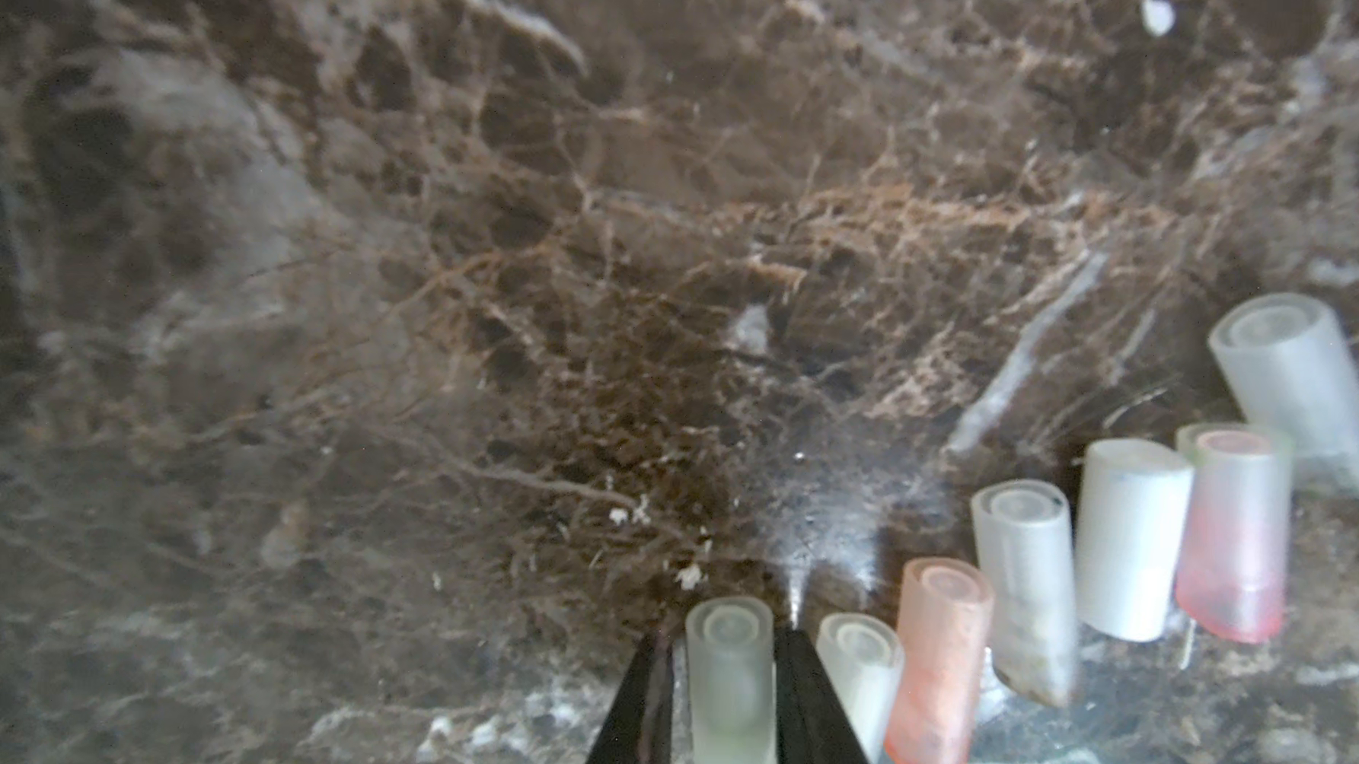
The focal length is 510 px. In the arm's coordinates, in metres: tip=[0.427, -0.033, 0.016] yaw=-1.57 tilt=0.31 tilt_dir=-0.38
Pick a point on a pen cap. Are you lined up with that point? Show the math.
Pen cap: at (732, 711)
Going straight down, the gripper lands at: (725, 660)
Error right in the image ≈ 0.000 m
Error up in the image ≈ -0.003 m
Image right, in the arm's axes = (cos(yaw), sin(yaw)) = (cos(-1.57), sin(-1.57)) = (0.001, -1.000)
Image up, in the arm's axes = (-sin(yaw), cos(yaw)) = (1.000, 0.001)
Move = error right × image right + error up × image up = 0.000 × (0.001, -1.000) + (-0.003) × (1.000, 0.001) = (-0.003, 0.000) m
Target = tip + move = (0.427, -0.033) + (-0.003, 0.000) = (0.424, -0.033) m
Distance to move = √((-0.003)² + 0.000²) = 0.003 m
Lined up (within 0.02 m)? 0.003 < 0.02, so yes
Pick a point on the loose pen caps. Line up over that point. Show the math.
Loose pen caps: at (1132, 548)
Going straight down, the gripper lands at: (725, 660)
Error right in the image ≈ 0.071 m
Error up in the image ≈ 0.022 m
Image right, in the arm's axes = (cos(yaw), sin(yaw)) = (cos(-1.57), sin(-1.57)) = (0.001, -1.000)
Image up, in the arm's axes = (-sin(yaw), cos(yaw)) = (1.000, 0.001)
Move = error right × image right + error up × image up = 0.071 × (0.001, -1.000) + 0.022 × (1.000, 0.001) = (0.022, -0.071) m
Target = tip + move = (0.427, -0.033) + (0.022, -0.071) = (0.449, -0.104) m
Distance to move = √(0.022² + (-0.071)²) = 0.074 m
Lined up before moving (within 0.02 m)? 0.074 ≥ 0.02, so no
